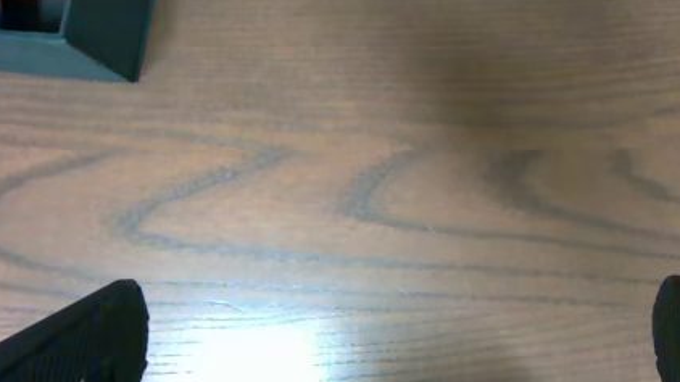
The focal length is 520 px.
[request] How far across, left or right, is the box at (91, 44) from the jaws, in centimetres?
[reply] left by 16.3 cm
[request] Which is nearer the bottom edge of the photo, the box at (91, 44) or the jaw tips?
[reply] the jaw tips
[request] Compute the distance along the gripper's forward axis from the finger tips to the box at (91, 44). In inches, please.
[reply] 7.8 in
